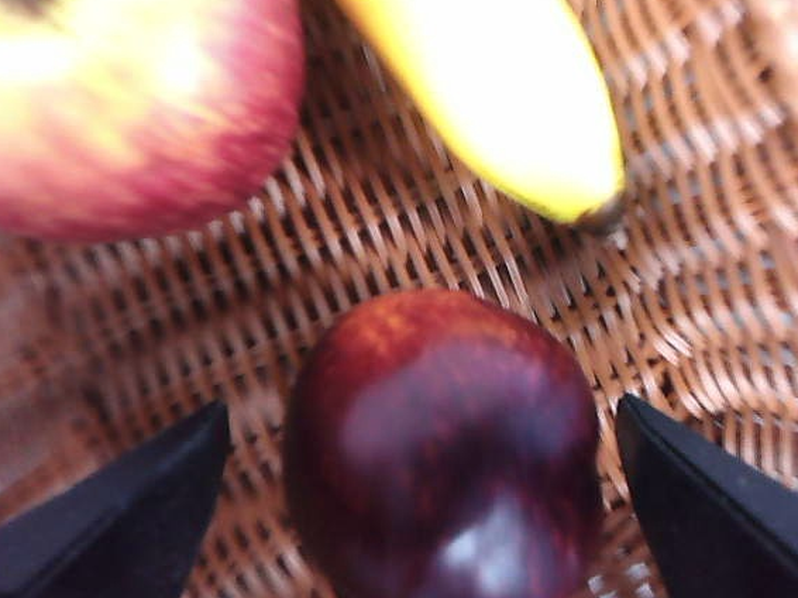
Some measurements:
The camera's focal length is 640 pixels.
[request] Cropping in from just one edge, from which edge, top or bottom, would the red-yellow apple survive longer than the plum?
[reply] Bottom.
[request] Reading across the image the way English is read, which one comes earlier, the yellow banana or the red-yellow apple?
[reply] The red-yellow apple.
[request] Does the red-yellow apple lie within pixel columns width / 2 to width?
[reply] No.
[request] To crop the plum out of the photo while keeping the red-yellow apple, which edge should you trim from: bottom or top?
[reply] Bottom.
